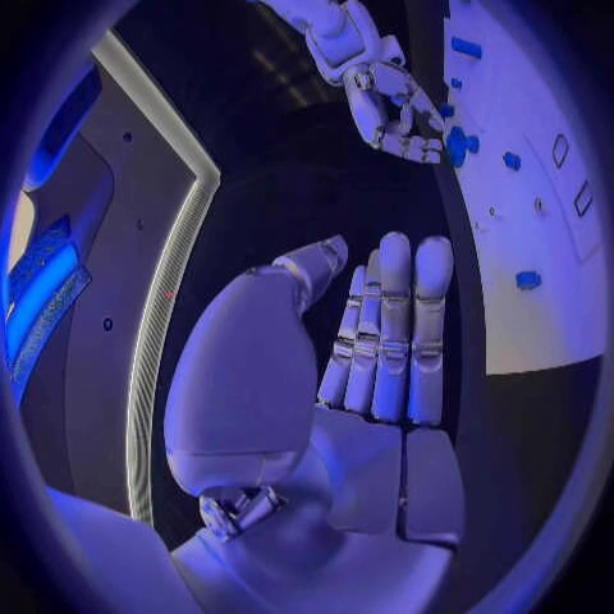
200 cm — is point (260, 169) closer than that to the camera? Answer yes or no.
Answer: yes
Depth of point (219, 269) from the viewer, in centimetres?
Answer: 104.3 cm
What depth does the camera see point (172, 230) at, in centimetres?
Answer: 111.7 cm
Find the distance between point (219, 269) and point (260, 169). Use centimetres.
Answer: 72.4 cm
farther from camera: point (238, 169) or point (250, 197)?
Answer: point (238, 169)
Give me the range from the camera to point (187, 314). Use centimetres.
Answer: 104.9 cm
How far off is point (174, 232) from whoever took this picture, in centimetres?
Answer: 112.5 cm
